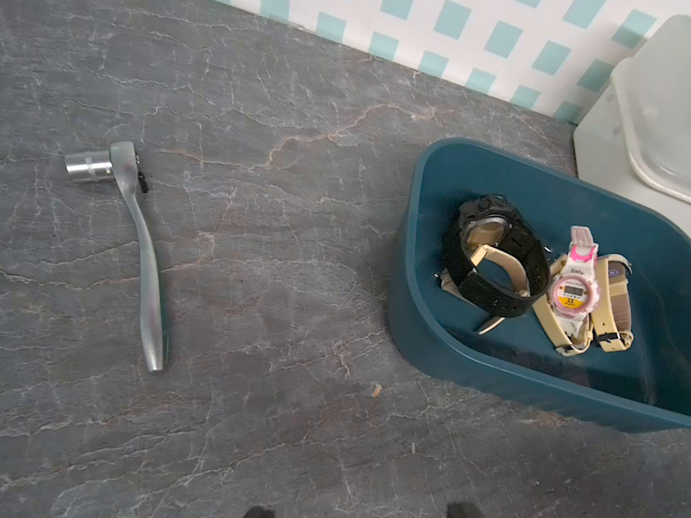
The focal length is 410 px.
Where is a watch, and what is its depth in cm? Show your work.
Position in the image: (489, 226)
Edges: (459, 207), (527, 310)
Apparent size = √((527 - 459)² + (310 - 207)²) = 123 px
Physical size ≈ 8.2 cm
Depth = focal length × physical size / apparent size = 410 × 8.2 / 123 = 27.3 cm
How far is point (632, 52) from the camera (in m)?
0.443
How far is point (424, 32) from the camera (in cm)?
43.8
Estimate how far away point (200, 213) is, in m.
0.283
